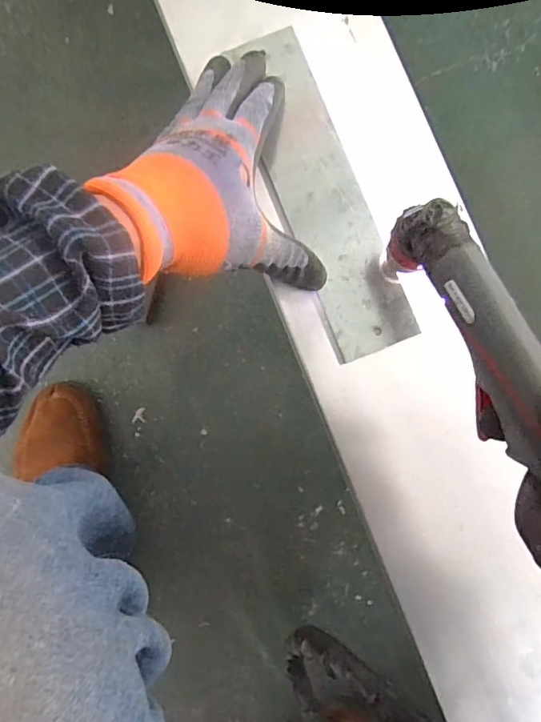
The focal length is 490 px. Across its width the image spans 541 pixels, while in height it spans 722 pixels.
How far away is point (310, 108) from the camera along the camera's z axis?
359mm

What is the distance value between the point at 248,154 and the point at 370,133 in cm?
11.1

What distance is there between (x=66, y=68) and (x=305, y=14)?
39.0 centimetres

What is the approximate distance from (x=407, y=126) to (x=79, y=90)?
1.486 ft

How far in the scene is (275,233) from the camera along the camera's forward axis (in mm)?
322

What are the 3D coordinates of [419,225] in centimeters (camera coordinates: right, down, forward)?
(8.3, -7.5, 27.3)

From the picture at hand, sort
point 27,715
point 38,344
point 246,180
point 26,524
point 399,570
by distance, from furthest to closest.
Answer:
point 399,570 → point 246,180 → point 38,344 → point 26,524 → point 27,715

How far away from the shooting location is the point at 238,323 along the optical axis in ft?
1.913

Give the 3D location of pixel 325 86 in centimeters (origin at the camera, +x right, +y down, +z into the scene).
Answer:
(4.0, -20.1, 36.0)

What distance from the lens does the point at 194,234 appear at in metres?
0.278

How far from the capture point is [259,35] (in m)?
0.362

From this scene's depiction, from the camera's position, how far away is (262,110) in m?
0.318

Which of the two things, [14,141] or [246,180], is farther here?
[14,141]

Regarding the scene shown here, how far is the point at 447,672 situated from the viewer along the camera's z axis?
1.078ft

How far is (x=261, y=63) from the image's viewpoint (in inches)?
13.90

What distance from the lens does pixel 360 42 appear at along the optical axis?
0.364 meters

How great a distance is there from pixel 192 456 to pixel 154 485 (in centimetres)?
5.6

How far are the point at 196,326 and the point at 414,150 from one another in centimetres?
32.1

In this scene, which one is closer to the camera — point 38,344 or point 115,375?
point 38,344

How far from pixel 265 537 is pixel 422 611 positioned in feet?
0.873

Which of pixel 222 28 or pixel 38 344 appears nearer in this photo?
pixel 38 344

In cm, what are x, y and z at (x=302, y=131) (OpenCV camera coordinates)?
(2.4, -16.7, 35.8)

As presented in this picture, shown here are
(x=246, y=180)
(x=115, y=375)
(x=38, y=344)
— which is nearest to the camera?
(x=38, y=344)
